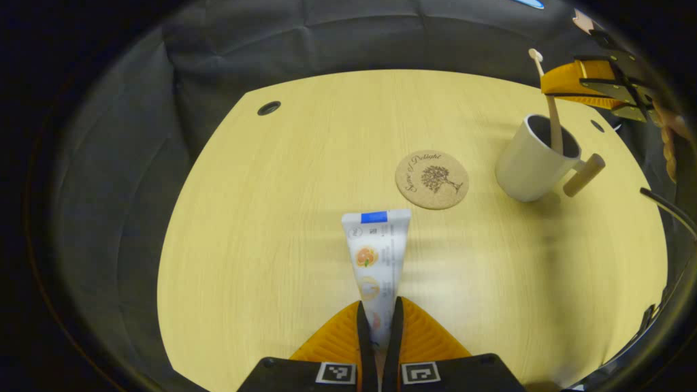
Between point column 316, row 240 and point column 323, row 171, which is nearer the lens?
point column 316, row 240
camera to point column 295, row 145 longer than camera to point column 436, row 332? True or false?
true
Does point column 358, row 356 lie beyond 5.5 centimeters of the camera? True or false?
true
